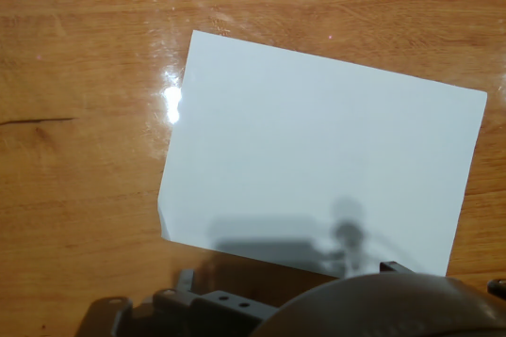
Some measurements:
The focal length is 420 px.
Input: Give the depth of the blank white sheet at <322, 144> relative to the camera. (Unit: inches) Answer in JSON.
Output: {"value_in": 16.7}
Input: Tell me the width of the blank white sheet at <322, 144> in the real world. (Unit: inches) Answer in JSON.
Output: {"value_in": 8.3}
Input: Need the blank white sheet at <322, 144>'s length. (Unit: inches) Answer in JSON.
Output: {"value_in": 11.6}
